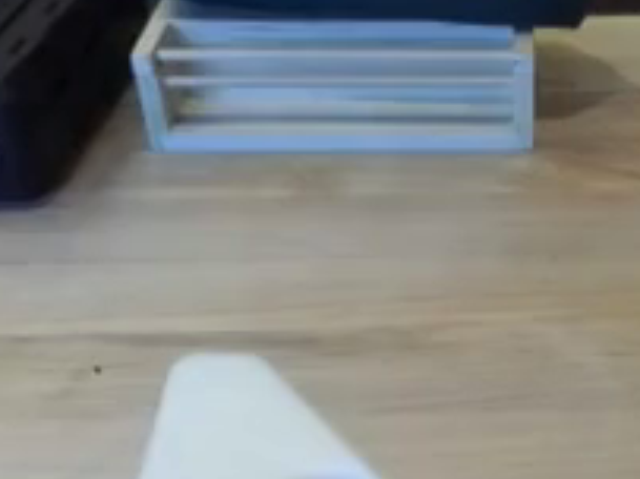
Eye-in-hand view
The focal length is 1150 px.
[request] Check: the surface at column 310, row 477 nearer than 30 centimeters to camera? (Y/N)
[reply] Y.
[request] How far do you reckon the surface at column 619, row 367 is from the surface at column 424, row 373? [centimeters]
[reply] 7.3
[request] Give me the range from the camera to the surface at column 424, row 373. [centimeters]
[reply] 42.5
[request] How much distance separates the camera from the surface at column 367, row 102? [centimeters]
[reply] 55.0
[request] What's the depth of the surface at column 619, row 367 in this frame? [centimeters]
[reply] 41.5
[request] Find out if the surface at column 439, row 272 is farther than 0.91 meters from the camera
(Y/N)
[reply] N.
